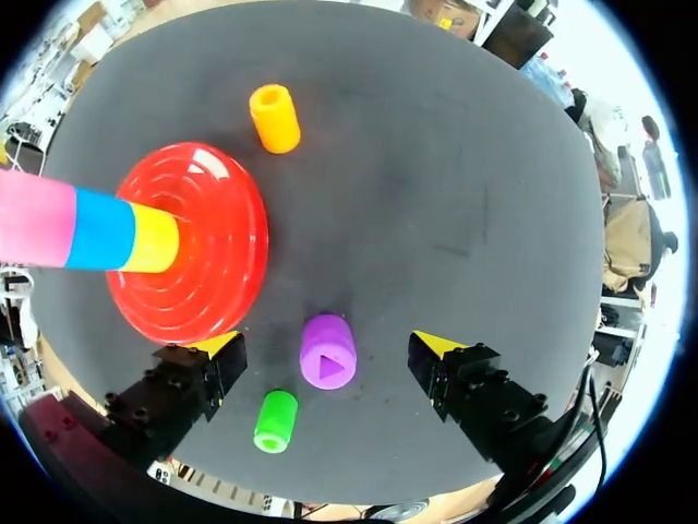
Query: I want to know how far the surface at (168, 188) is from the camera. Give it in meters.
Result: 0.140 m
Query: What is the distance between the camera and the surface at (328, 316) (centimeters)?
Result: 16.0 cm
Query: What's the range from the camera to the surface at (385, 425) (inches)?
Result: 6.3 in
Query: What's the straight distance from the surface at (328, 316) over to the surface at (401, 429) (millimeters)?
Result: 134 mm
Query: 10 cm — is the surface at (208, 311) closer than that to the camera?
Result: no
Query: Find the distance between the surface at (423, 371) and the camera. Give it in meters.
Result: 0.087 m
